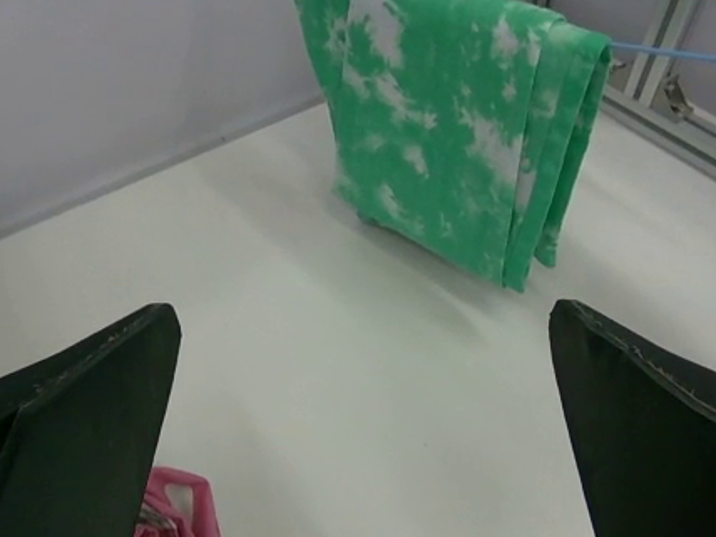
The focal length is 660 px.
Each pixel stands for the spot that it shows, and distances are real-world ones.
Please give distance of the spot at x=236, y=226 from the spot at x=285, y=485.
~287 mm
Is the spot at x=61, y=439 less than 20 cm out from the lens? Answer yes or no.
Yes
